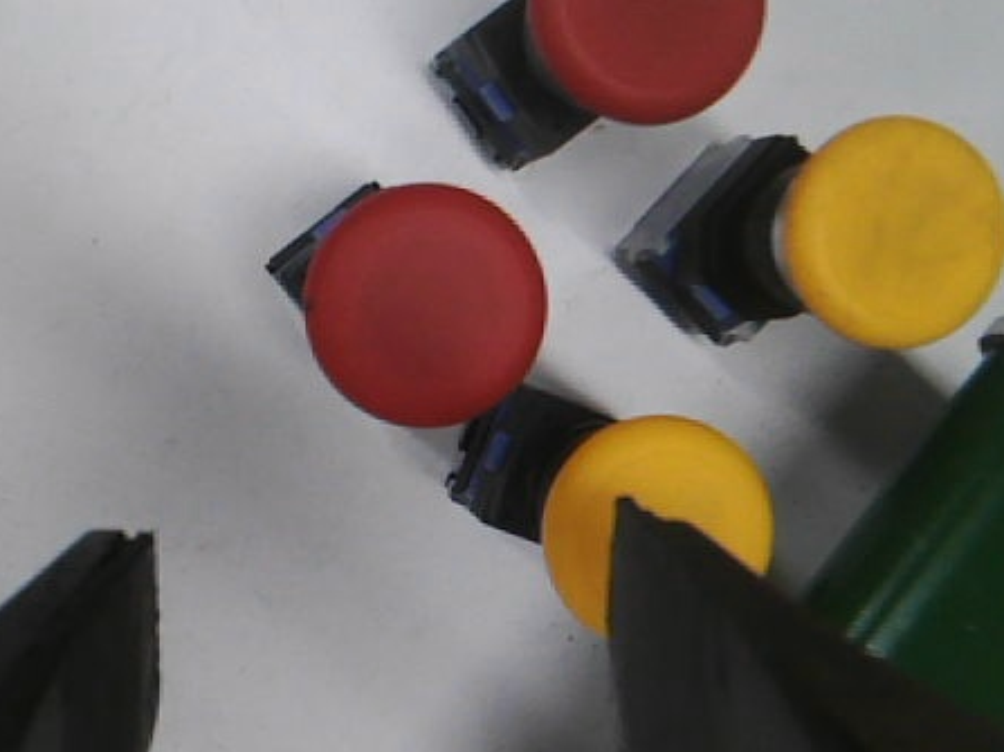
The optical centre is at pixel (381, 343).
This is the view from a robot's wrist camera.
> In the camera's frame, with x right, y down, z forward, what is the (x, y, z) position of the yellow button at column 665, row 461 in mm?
[45, 19, 176]
